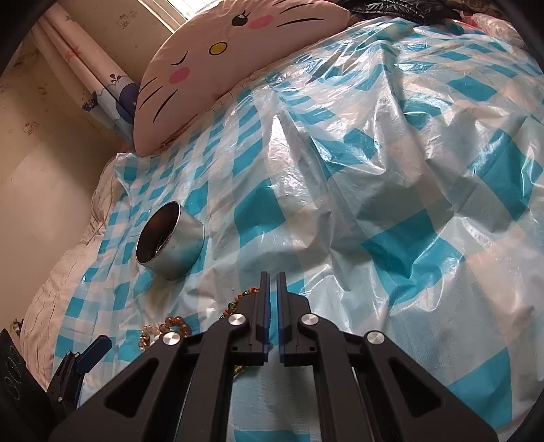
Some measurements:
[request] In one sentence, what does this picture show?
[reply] It shows my black gripper over a blue and white checked sheet with a metal cup, beaded strings and a pink cat-face cushion on it.
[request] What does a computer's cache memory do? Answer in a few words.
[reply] Stores frequently used data for fast access
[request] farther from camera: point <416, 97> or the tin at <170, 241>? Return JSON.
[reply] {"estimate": "tin at <170, 241>"}
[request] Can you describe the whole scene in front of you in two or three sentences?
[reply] A crinkled, shiny sheet with a blue and white checked pattern covers a wide surface, with a pink cat-face cushion at the back. A silvery metal cup lies tipped on its side on the sheet, near some strings of brownish beads. The black fingers of my gripper reach in from the bottom, and a patterned curtain hangs at the upper left.
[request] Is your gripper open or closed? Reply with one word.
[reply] Closed
